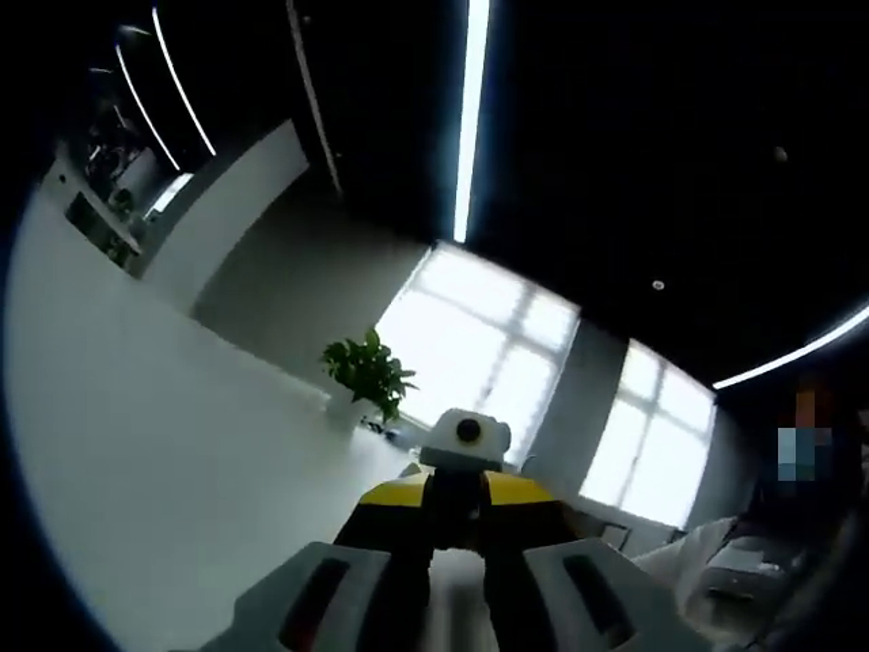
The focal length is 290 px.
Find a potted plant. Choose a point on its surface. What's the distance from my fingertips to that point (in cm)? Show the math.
Where the fingertips would meet: pixel (441, 452), depth ≈ 12.4 cm
Potted plant: pixel (367, 367), depth ≈ 100.0 cm
Forward = object depth − fingertip depth = 100.0 − 12.4 = 87.6 cm
Right of the fingertips ≈ -28.5 cm
Down from the fingertips ≈ 4.2 cm
Total distance = √(forward² + right² + down²) = √(87.6² + (-28.5)² + 4.2²) = 92.2 cm
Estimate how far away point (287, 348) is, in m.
2.388
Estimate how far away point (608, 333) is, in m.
2.725
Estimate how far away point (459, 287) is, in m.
2.853
